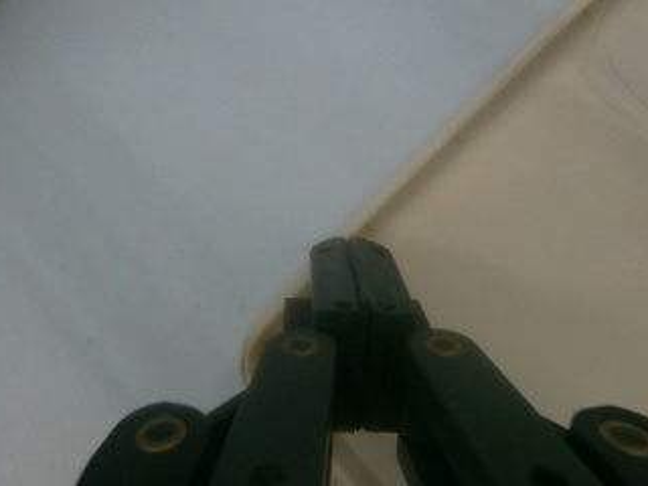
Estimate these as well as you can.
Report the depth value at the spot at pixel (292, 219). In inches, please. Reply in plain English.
From the viewpoint of this photo, the spot at pixel (292, 219) is 4.7 in away.

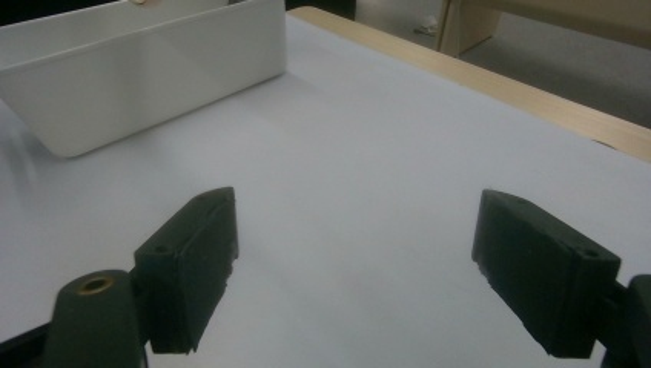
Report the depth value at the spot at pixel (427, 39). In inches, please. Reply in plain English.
From the viewpoint of this photo, the spot at pixel (427, 39) is 81.1 in away.

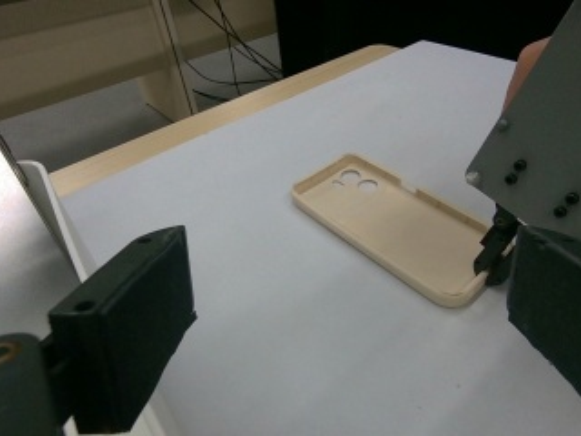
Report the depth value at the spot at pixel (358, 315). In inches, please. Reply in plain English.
From the viewpoint of this photo, the spot at pixel (358, 315) is 9.8 in away.

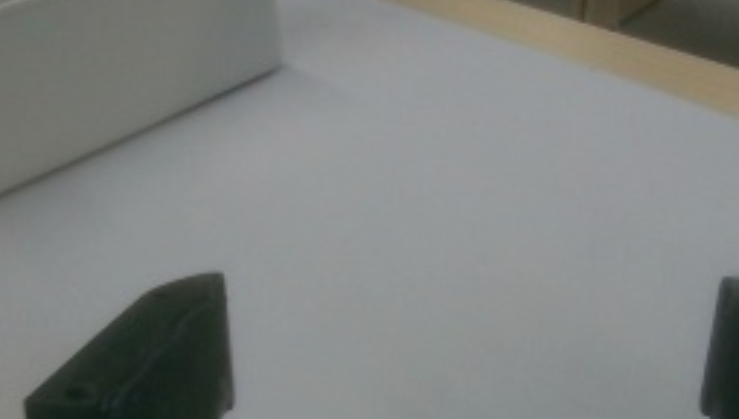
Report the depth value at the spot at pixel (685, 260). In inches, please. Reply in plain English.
From the viewpoint of this photo, the spot at pixel (685, 260) is 10.9 in away.

